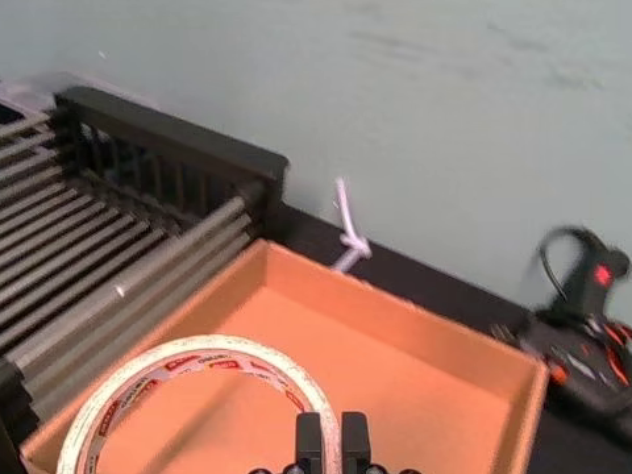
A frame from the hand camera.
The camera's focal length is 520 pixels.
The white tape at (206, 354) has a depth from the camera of 19 centimeters.
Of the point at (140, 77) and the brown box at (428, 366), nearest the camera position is the brown box at (428, 366).
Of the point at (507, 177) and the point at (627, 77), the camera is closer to the point at (627, 77).
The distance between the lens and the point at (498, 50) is 33 centimeters.
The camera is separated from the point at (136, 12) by 49 centimeters.
